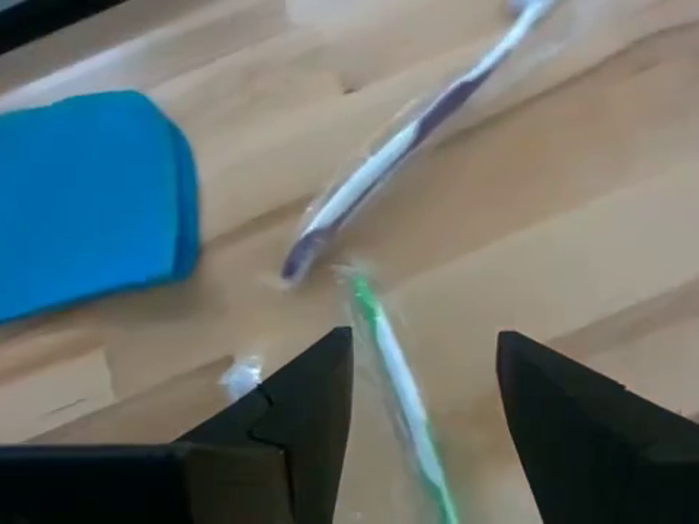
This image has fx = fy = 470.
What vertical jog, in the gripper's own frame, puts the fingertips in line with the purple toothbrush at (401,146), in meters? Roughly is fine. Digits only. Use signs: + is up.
0.04
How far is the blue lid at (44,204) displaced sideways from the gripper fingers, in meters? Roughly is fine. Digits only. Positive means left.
0.16
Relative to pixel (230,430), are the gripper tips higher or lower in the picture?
higher
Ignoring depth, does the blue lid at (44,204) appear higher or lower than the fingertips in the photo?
higher
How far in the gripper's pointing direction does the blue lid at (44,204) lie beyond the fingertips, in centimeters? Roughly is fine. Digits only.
11
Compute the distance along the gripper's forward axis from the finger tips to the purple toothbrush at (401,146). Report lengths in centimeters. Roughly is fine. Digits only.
10
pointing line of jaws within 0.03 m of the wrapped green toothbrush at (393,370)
no
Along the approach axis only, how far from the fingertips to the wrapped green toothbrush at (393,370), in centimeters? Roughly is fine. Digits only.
6
